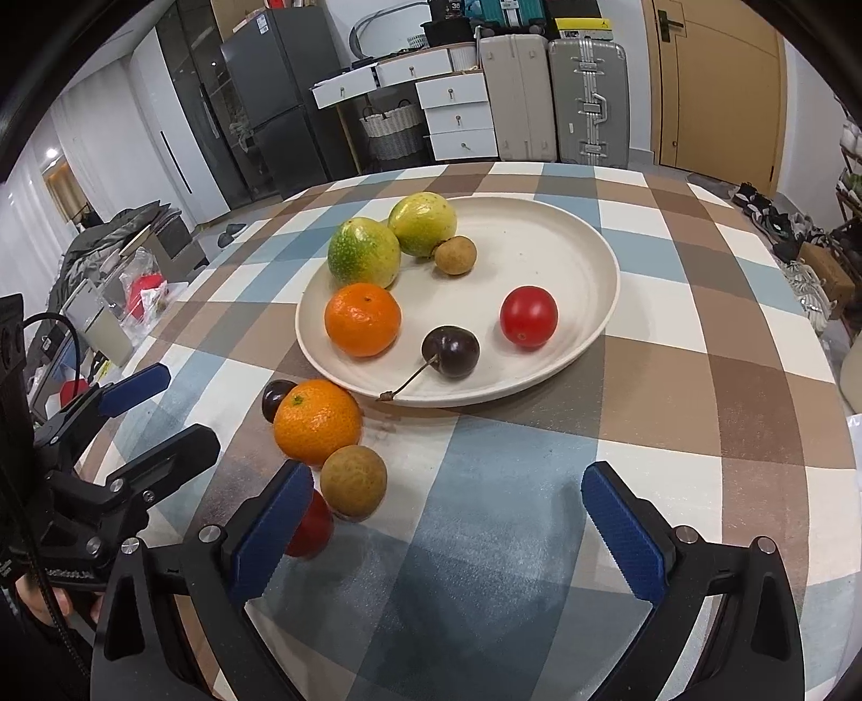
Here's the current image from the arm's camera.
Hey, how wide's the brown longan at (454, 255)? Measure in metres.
About 0.029 m across.
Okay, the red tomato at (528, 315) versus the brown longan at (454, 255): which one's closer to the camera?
The red tomato, it seems.
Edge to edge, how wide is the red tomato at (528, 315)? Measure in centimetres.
I'd put it at 2.9 cm.
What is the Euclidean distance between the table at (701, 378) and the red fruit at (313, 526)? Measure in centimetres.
My estimate is 19.7 cm.
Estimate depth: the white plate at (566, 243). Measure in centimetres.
It's about 20.8 cm away.
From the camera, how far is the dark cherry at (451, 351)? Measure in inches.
Maybe 5.9 in.
